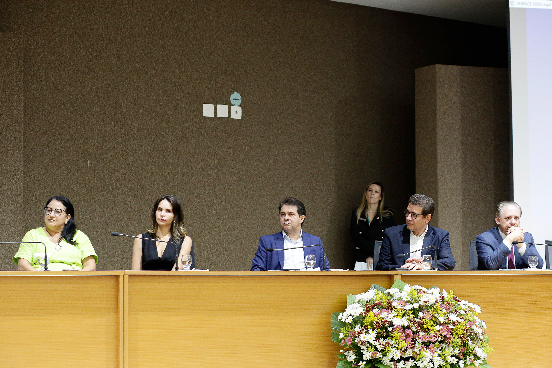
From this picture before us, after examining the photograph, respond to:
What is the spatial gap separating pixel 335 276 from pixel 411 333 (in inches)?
25.3

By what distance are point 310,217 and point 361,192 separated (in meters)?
0.73

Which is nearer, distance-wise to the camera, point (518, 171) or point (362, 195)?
point (518, 171)

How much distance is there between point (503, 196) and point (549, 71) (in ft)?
5.58

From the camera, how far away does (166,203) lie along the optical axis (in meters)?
7.08

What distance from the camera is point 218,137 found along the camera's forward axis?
10.2 m

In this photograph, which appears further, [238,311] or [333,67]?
[333,67]

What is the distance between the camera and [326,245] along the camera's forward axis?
35.2ft

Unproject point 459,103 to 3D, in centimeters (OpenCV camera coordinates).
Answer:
(168, -74, 1054)

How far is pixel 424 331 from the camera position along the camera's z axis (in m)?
4.85

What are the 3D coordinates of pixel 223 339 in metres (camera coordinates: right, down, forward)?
(-0.23, 0.68, 5.06)

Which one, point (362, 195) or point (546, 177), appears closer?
point (546, 177)

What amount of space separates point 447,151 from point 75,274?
20.1ft

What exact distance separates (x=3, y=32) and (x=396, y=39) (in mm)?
4481

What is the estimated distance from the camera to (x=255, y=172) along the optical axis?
10.4 metres

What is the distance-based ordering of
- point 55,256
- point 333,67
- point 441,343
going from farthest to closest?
1. point 333,67
2. point 55,256
3. point 441,343

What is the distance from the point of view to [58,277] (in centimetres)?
485

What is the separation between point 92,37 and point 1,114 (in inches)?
50.4

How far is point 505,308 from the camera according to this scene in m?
5.52

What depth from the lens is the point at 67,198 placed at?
827 cm

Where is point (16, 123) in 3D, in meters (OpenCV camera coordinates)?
(-1.92, -0.45, 8.49)

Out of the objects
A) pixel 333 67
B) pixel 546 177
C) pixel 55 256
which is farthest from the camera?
pixel 333 67

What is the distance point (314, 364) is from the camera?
5.21m
